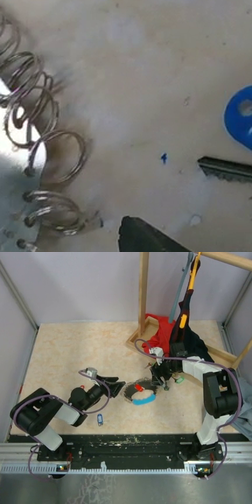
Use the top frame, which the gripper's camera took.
(1) Distance of the surface at (77, 124) from the lens?
1) 3 inches
2) 7 inches
Solution: 2)
(2) Measure the surface at (85, 59) to the surface at (236, 41), straight line.
1) 6 inches
2) 1 inch
3) 2 inches
4) 4 inches
Solution: 3)
(3) Next, the distance between the surface at (77, 124) and the surface at (173, 35). I need it in inches.
Solution: 2 inches.
(4) What distance separates the surface at (63, 140) from the surface at (19, 183), in inches?
Solution: 1 inch.
(5) What's the camera depth reading for the surface at (19, 183)?
1) 7 inches
2) 12 inches
Solution: 1)
